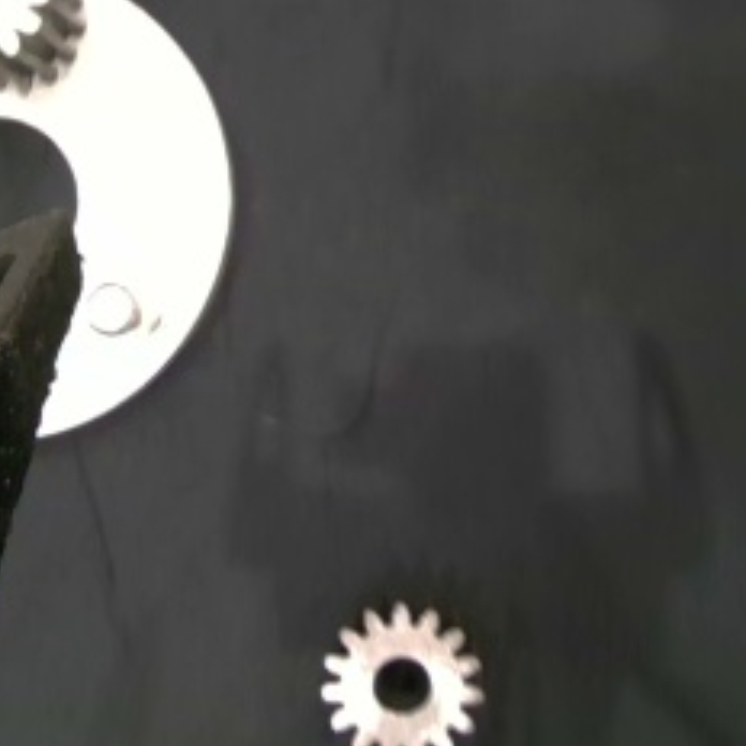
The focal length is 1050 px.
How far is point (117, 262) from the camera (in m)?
0.30
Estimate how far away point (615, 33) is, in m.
0.30
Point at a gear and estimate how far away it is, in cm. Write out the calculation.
Pixel: (406, 670)
Edges: (326, 686), (474, 686)
Size in the image = 474 - 326 = 148 px
Actual size ≈ 3.8 cm
Depth = focal length · actual size / size in the image = 1050 · 3.8 / 148 = 27.0 cm
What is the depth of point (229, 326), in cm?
30.3
